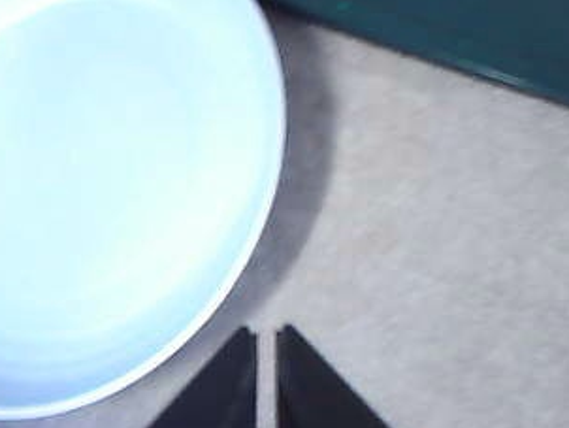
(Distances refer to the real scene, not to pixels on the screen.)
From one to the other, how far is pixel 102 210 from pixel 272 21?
10.0cm

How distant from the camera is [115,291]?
0.32 m

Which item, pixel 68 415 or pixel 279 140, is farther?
pixel 68 415

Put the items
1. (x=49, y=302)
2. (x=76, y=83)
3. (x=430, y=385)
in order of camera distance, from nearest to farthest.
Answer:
(x=430, y=385) → (x=49, y=302) → (x=76, y=83)

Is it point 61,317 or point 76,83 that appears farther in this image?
point 76,83

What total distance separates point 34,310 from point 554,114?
0.669ft

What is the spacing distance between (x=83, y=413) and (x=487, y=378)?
14.4cm

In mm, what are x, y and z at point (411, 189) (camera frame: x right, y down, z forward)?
(45, -9, 299)

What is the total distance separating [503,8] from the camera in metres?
0.30

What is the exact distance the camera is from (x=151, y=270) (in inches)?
12.50

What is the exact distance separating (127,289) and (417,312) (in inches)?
4.22

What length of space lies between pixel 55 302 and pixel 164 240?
0.161ft

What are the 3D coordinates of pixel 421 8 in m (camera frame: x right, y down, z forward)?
(0.050, -0.076, 0.310)

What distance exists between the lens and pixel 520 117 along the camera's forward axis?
0.960ft

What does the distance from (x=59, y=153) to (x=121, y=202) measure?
37mm

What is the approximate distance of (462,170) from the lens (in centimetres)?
29.5

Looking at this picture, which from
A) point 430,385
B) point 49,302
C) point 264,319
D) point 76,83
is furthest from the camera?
point 76,83

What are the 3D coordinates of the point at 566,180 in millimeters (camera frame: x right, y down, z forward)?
(93, -11, 284)

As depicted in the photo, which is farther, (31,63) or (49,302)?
(31,63)

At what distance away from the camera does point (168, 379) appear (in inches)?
12.18

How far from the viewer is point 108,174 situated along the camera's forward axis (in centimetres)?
33.4

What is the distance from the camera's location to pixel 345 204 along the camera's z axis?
30.5cm

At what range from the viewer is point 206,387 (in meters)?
0.10
